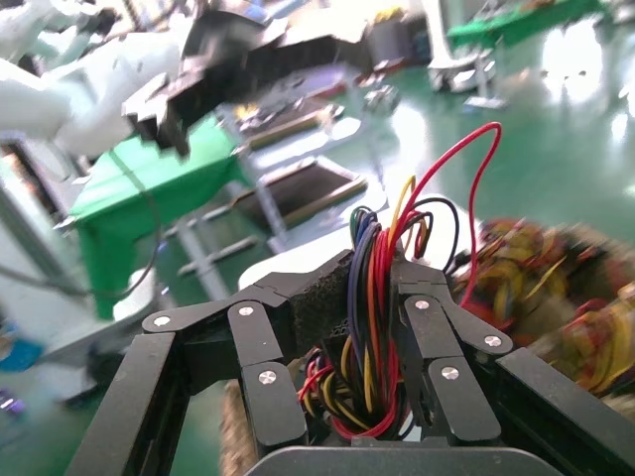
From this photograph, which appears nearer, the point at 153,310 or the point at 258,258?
the point at 153,310

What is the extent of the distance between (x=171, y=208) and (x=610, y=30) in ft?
14.479

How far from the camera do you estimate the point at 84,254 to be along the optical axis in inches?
59.90

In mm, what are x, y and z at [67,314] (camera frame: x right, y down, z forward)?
(-1036, 321, 1861)

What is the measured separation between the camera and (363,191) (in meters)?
1.950

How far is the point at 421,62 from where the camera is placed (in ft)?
16.305

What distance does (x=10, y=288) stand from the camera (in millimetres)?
1701

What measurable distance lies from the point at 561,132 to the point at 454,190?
2.656ft

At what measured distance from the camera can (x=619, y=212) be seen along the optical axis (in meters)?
1.783

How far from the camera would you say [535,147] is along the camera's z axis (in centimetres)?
254.1

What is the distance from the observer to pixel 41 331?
70.77 inches

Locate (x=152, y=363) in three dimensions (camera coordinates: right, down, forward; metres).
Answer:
(-0.035, 0.027, 0.094)

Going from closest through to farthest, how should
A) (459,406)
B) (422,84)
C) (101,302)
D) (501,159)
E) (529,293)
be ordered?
(459,406), (529,293), (101,302), (501,159), (422,84)

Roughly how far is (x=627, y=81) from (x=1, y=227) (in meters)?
3.605

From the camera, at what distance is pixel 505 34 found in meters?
3.133

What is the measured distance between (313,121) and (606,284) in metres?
1.459

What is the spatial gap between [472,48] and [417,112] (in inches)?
27.76

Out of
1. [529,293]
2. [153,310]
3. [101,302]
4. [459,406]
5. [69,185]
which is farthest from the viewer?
[69,185]

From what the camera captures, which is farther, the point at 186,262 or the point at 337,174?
the point at 186,262

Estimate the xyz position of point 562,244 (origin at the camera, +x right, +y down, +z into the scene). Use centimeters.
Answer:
(23.6, 0.6, 40.0)

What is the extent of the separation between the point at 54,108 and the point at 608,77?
3.569 m

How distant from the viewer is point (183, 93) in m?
0.300

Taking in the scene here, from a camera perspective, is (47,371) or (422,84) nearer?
(47,371)
